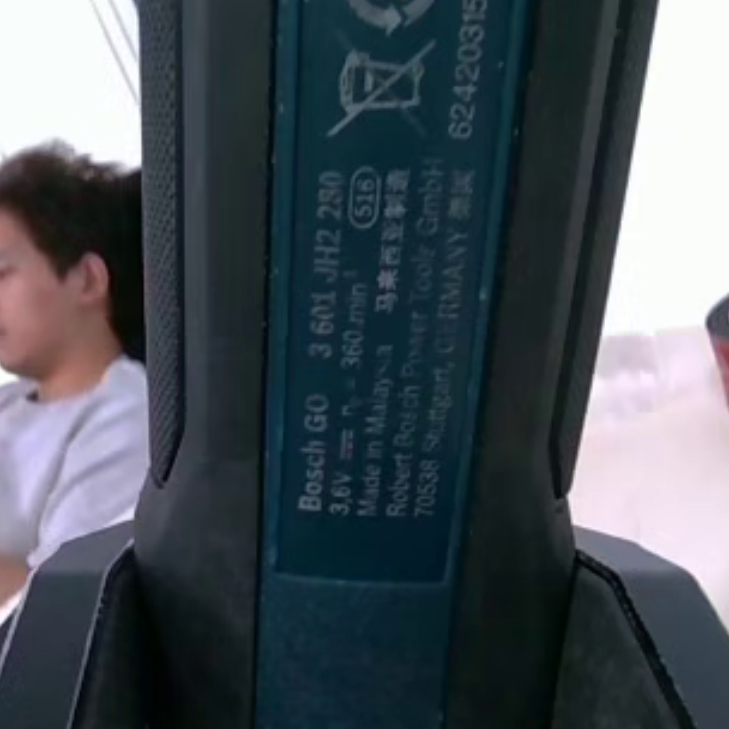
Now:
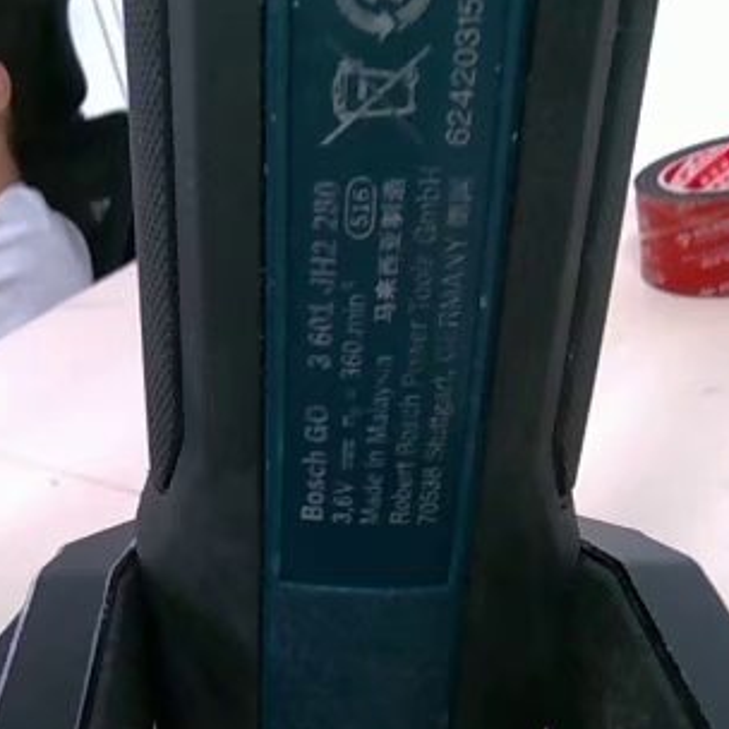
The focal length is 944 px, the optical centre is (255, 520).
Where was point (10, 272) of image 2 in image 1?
[122, 444]
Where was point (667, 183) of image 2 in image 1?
out of view
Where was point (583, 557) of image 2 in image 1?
on the gripper
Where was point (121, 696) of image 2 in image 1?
on the gripper
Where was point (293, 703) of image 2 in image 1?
on the gripper
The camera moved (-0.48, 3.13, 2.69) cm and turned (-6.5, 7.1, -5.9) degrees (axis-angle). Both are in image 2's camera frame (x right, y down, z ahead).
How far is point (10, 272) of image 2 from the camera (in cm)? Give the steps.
Same point in image 1: (122, 444)
Lens distortion: small
Corrected for the turn = (122, 444) rotated by (6.5, -7.1, 5.9) degrees = (11, 311)
Parallax in y = 311 − 272 = 39 px
Pixels from centre = 311 − 520 = -209 px
Depth = (focal length × move down − pixels from centre × move ahead) / parallax = (944 × 3.13 − (-209) × 2.69) / 39 = (2954.72 − (-562.21)) / 39 = 3516.93 / 39 = 90.2 cm
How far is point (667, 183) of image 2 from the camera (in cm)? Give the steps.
Same point in image 1: out of view, so can't triangulate
Depth by eye ≈ 44.5 cm
